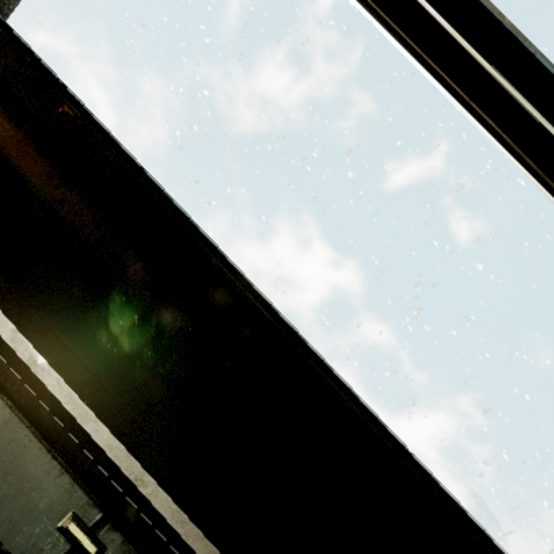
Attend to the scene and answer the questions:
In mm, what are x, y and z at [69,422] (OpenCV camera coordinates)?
(-552, 386, 1292)

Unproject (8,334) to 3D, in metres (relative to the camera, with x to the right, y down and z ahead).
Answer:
(-0.71, 0.15, 1.28)

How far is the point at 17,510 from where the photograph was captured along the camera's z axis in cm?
116

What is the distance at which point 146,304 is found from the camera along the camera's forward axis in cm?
125

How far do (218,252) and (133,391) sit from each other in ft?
1.36

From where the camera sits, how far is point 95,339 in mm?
1268

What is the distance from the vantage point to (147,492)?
1.29 m

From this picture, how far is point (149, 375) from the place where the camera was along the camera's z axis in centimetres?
127

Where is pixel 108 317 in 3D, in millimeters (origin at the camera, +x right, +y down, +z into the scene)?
(-429, 105, 1260)

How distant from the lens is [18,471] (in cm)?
120

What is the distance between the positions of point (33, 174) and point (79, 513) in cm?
86

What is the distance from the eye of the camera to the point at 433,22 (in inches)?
45.5

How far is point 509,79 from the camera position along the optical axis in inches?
45.2

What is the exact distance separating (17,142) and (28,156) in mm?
44

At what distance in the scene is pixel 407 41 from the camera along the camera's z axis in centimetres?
116
